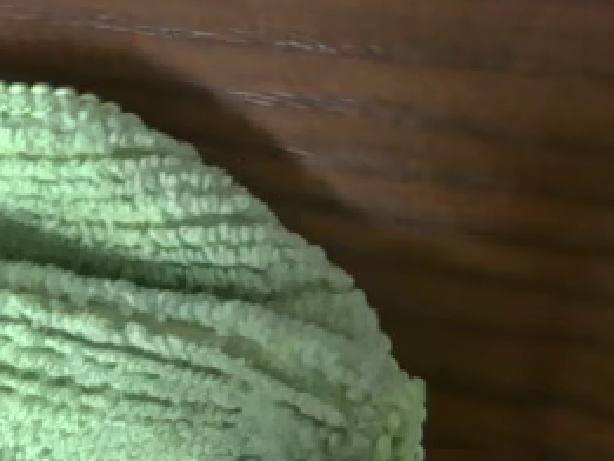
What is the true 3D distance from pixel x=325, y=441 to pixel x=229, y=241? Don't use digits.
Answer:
one inch
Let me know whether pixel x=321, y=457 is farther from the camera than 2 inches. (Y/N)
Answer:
Y
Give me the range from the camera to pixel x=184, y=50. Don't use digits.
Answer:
four inches
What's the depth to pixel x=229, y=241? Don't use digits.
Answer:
four inches
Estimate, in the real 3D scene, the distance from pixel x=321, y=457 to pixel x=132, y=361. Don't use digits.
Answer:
one inch
